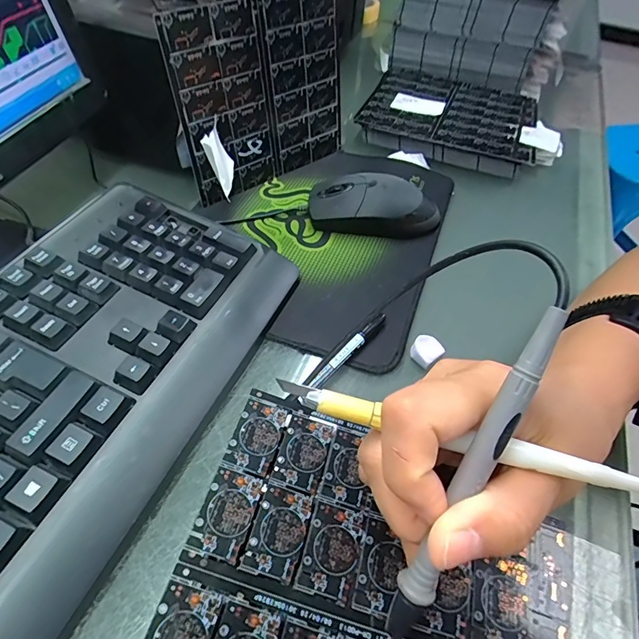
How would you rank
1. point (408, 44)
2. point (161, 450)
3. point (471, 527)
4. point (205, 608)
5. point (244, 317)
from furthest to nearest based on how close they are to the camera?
point (408, 44) > point (244, 317) > point (161, 450) > point (205, 608) > point (471, 527)

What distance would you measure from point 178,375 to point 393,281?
0.18m

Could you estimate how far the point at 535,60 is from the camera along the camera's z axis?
1.898 ft

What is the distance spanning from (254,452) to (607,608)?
19.5 cm

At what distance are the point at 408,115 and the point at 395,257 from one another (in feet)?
0.69

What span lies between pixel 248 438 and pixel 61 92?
0.30 m

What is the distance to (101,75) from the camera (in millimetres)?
347

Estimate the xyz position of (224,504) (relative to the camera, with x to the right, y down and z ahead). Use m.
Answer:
(-0.042, 0.081, 0.191)

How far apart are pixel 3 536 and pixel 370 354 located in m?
0.22

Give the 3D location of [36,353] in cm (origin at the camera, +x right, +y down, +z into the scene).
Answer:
(-15.8, 1.9, 24.4)

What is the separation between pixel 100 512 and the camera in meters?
0.21

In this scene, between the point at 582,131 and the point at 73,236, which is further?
the point at 582,131

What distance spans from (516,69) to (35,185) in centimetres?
58.8

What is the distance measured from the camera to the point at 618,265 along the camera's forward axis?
1.035 feet

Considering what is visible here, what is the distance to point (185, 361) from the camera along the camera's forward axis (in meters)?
0.27

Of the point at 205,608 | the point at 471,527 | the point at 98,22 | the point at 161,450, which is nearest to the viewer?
the point at 471,527

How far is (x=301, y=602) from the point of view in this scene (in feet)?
0.58

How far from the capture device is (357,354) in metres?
0.30

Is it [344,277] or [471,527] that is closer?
[471,527]

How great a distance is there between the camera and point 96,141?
42.5 centimetres

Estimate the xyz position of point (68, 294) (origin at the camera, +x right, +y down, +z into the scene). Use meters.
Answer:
(-0.154, -0.015, 0.269)

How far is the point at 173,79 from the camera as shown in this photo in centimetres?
31.9

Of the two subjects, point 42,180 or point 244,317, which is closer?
point 244,317
